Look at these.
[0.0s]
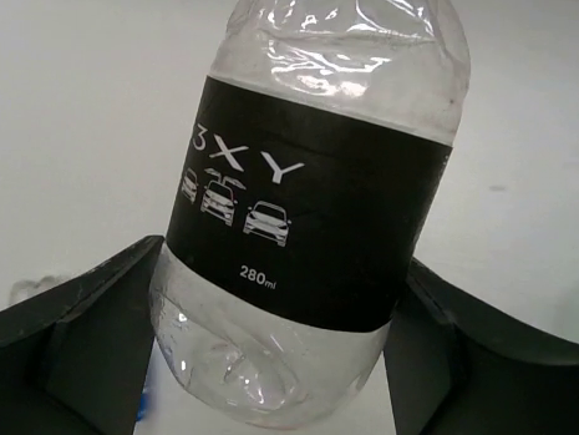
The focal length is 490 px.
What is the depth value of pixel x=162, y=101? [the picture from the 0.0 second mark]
550 mm

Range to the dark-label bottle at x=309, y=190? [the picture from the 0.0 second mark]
92 mm

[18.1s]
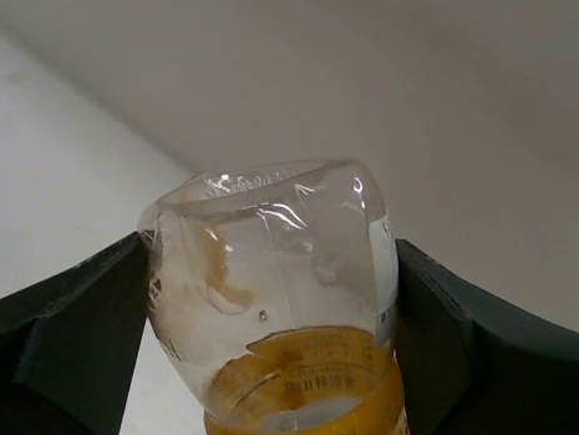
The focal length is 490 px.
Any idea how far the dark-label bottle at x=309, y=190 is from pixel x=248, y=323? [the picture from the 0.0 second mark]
31 mm

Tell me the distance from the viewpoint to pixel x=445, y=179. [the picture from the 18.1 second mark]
492 mm

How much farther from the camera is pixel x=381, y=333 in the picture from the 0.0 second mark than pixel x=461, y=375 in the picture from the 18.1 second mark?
26 mm

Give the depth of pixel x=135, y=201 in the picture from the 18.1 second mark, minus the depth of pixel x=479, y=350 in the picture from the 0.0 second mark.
562 mm

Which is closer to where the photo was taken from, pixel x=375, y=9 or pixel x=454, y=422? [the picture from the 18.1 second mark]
pixel x=454, y=422

